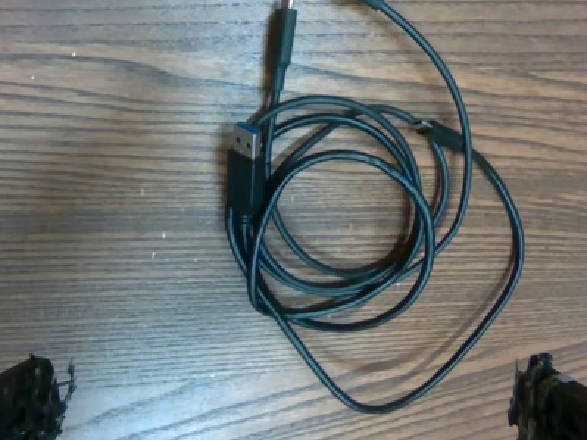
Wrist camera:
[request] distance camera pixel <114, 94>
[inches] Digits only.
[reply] 8.2
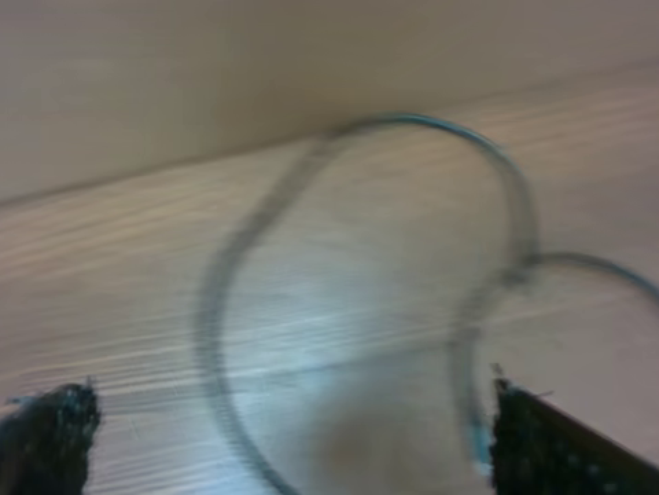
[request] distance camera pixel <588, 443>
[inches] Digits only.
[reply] 2.8
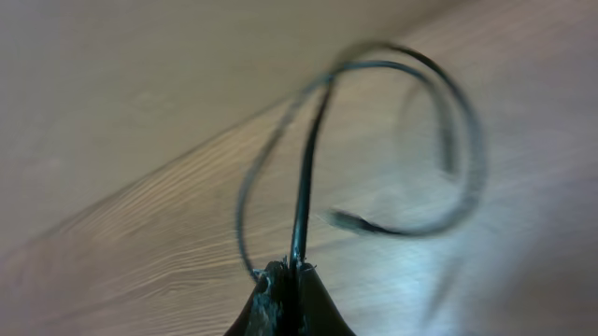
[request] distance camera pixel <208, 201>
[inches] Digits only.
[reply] 14.8
